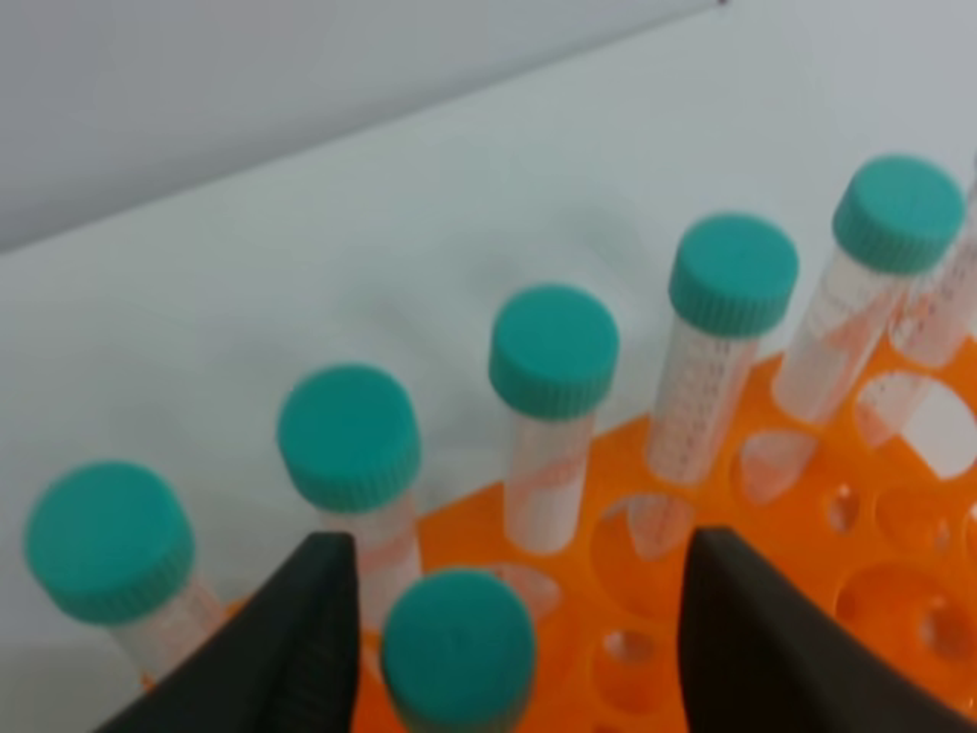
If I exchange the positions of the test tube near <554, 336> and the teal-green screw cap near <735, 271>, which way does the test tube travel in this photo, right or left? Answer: right
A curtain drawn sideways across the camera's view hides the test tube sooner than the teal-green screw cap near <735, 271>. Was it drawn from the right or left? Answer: left
